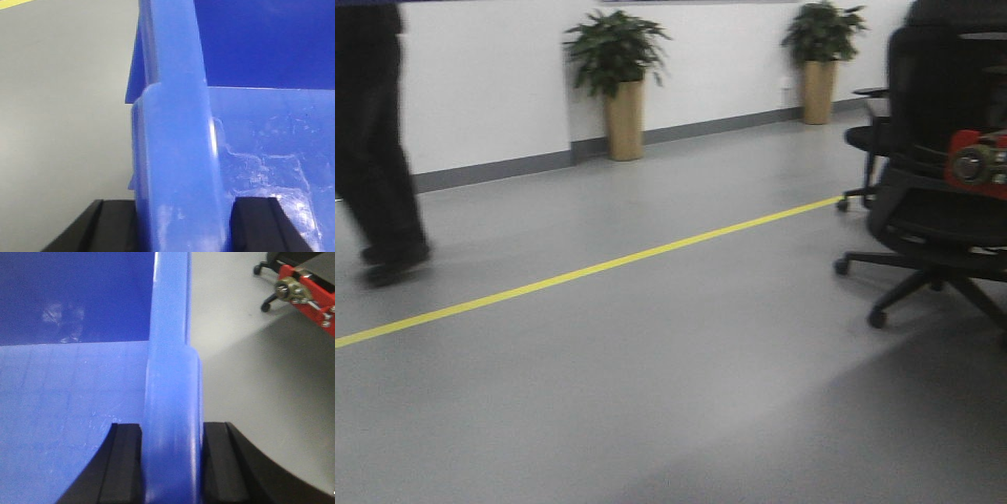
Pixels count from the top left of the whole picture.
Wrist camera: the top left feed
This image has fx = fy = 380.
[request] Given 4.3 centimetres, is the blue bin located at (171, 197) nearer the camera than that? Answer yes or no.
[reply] No
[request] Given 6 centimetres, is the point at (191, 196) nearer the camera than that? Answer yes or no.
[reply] No
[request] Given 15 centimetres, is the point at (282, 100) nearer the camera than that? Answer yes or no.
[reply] No
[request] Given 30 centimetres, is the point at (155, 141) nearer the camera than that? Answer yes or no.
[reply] Yes
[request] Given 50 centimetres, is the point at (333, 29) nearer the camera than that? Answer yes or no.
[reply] Yes
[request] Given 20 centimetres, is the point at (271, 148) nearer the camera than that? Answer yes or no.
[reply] No
